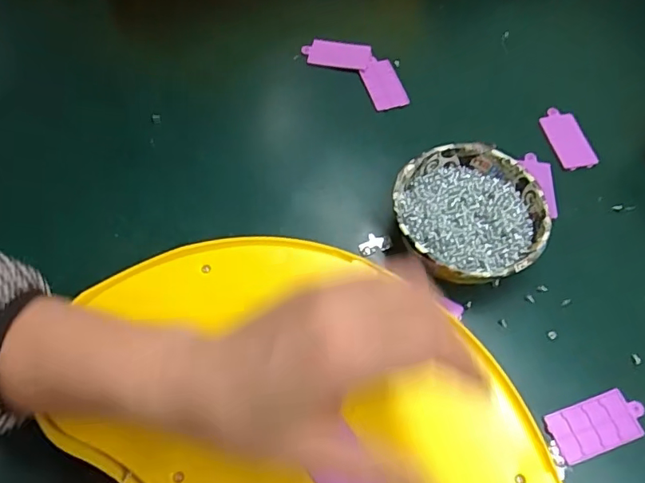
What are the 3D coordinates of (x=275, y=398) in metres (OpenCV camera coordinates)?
(-0.019, 0.065, 0.215)

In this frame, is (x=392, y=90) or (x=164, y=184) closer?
(x=392, y=90)

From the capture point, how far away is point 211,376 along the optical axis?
0.23 m

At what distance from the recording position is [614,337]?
15.39 inches

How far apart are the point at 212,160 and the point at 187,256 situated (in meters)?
0.29

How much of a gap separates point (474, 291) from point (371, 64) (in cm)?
25.8

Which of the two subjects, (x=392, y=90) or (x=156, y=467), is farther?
(x=392, y=90)

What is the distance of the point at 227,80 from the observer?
0.59 m

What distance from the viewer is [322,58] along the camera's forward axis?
0.52 m

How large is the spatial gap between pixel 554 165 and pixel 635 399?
8.17 inches

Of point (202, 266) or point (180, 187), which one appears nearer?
point (202, 266)

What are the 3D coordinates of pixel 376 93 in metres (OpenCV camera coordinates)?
(0.053, -0.145, 0.512)

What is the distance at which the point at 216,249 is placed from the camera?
14.30 inches

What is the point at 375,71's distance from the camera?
1.704ft

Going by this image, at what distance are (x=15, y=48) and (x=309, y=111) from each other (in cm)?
44.3

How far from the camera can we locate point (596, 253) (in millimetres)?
423

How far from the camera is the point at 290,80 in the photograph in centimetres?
54.8

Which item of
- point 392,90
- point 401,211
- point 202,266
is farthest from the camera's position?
point 392,90

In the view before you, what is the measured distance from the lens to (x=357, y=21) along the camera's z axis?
0.62 meters

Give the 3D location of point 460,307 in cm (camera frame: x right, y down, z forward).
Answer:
(10.6, 5.0, 40.0)

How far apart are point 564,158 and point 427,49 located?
0.26 m

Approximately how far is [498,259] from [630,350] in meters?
0.12

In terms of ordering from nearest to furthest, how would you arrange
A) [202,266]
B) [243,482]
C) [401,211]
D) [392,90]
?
[243,482] → [202,266] → [401,211] → [392,90]
